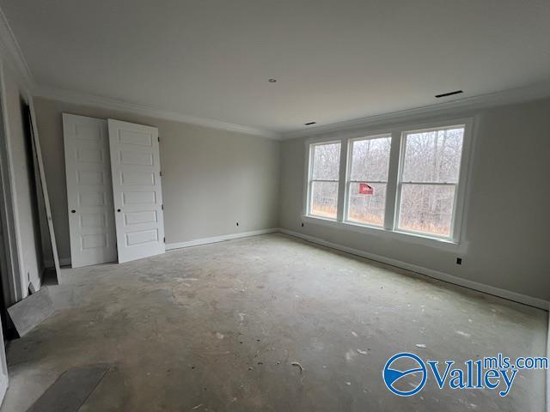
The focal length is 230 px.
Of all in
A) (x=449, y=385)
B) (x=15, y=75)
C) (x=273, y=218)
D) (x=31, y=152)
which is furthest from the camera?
(x=273, y=218)

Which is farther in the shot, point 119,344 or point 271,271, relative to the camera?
point 271,271

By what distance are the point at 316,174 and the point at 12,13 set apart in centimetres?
482

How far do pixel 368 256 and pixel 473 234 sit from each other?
1.64 metres

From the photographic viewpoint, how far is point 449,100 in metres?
3.24

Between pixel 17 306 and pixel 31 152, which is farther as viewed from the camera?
pixel 31 152

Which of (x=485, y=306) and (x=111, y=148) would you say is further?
(x=111, y=148)

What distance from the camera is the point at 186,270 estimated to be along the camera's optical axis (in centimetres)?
363

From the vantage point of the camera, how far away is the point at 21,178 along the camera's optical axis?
8.55 ft

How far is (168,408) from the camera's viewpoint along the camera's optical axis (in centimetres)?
146

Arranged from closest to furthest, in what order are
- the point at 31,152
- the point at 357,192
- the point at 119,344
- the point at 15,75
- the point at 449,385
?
the point at 449,385 < the point at 119,344 < the point at 15,75 < the point at 31,152 < the point at 357,192

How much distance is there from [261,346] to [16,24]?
332 centimetres

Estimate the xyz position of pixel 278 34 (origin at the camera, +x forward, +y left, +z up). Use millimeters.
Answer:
(1890, -25, 1401)

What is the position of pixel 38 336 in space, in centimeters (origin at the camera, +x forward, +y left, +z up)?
(210, 215, -118)

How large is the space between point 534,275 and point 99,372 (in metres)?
4.64

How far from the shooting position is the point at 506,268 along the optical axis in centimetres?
302

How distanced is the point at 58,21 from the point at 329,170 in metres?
4.51

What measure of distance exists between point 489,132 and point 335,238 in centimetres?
298

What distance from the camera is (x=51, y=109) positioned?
132 inches

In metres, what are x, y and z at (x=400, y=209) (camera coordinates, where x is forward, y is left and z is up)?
(4.06, -2.19, -0.07)

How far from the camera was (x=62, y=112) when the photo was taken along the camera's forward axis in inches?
135

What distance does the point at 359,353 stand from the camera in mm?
1992

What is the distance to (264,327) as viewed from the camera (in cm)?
229
